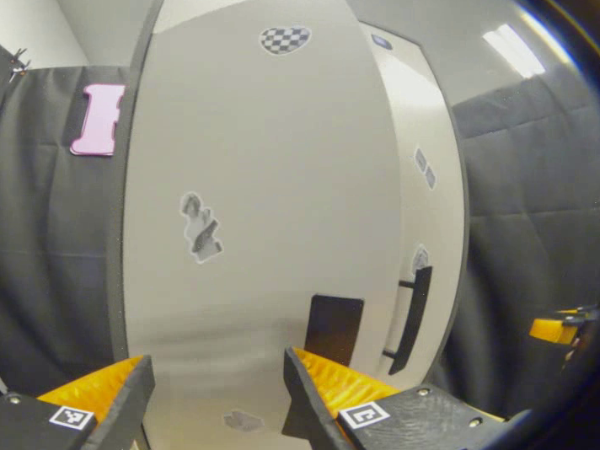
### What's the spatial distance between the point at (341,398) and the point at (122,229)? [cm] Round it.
26 cm

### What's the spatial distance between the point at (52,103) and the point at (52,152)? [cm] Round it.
24 cm

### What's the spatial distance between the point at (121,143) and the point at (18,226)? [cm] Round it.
63 cm

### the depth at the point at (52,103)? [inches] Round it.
21 in

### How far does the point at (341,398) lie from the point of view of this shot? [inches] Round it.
4 in

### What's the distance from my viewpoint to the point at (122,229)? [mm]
231 mm

